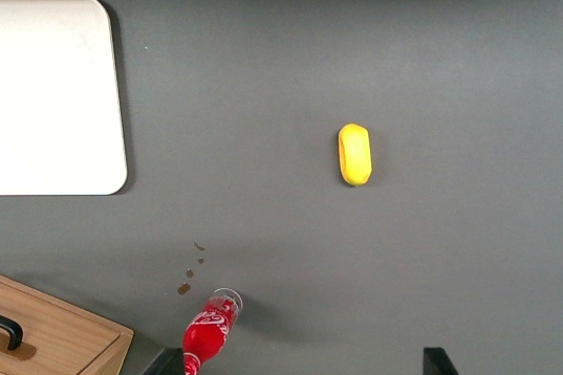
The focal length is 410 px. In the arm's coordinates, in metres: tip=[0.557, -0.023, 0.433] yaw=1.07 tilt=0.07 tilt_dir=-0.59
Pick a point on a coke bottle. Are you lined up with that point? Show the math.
Coke bottle: at (210, 332)
Spot straight below the gripper: (321, 192)
Gap right in the image ≈ -0.143 m
Gap up in the image ≈ -0.159 m
Image right, in the arm's axes = (cos(yaw), sin(yaw)) = (cos(1.07), sin(1.07)) = (0.480, 0.877)
Image up, in the arm's axes = (-sin(yaw), cos(yaw)) = (-0.877, 0.480)
Move = gap right × image right + gap up × image up = -0.143 × (0.480, 0.877) + (-0.159) × (-0.877, 0.480) = (0.071, -0.202) m
Target = tip + move = (0.557, -0.023) + (0.071, -0.202) = (0.628, -0.225) m
Distance to move = √(0.071² + (-0.202)²) = 0.214 m
Lined up (within 0.02 m)? 0.214 ≥ 0.02, so no
